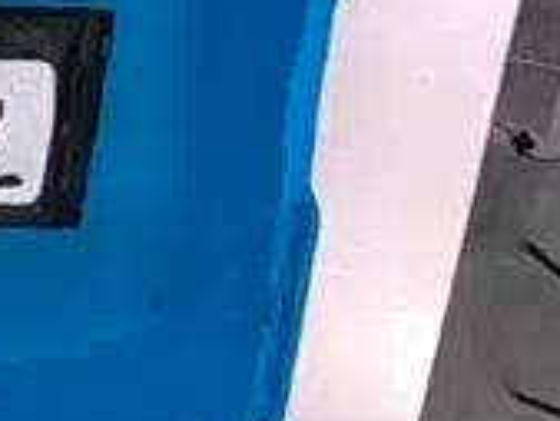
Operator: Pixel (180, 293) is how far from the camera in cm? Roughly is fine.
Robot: Approximately 34 cm.
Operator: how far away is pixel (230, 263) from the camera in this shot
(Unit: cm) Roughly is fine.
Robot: Approximately 31 cm.
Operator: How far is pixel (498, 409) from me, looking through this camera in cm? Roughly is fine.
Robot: Approximately 224 cm.
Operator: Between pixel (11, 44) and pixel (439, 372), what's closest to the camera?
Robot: Pixel (11, 44).
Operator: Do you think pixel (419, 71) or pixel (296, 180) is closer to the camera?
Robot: Pixel (296, 180).
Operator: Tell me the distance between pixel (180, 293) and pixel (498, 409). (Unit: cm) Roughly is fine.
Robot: Approximately 209 cm.
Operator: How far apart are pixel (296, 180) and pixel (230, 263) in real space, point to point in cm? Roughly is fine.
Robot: Approximately 5 cm.
